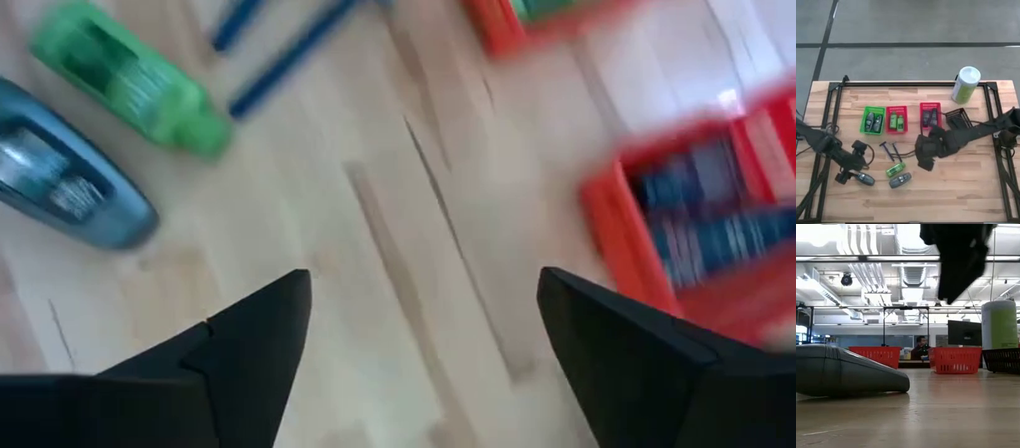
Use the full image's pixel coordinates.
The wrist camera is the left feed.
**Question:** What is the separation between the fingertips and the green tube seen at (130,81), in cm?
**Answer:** 18.4

